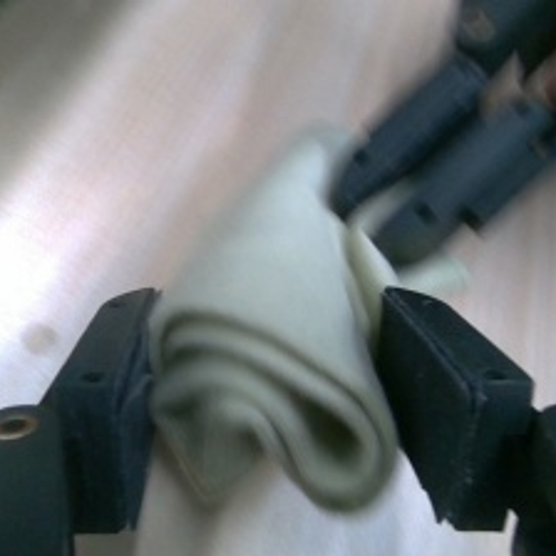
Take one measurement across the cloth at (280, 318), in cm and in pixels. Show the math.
Physical span: about 3.9 cm
Edge pixels: (152, 318), (378, 318)
Apparent span = 378 - 152 = 226 px
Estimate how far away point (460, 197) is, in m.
0.103
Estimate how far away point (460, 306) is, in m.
0.147
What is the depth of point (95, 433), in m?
0.066
